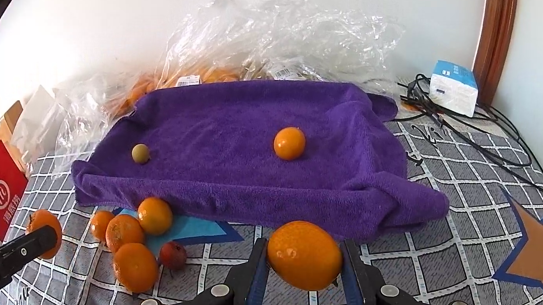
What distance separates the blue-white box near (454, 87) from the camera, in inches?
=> about 12.6 inches
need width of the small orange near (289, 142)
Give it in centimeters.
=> about 3.2 centimeters
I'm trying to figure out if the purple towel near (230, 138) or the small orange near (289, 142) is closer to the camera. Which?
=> the small orange
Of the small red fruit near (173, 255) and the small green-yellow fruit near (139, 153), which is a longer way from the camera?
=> the small green-yellow fruit
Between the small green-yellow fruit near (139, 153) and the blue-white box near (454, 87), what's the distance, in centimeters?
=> about 47.1 centimeters
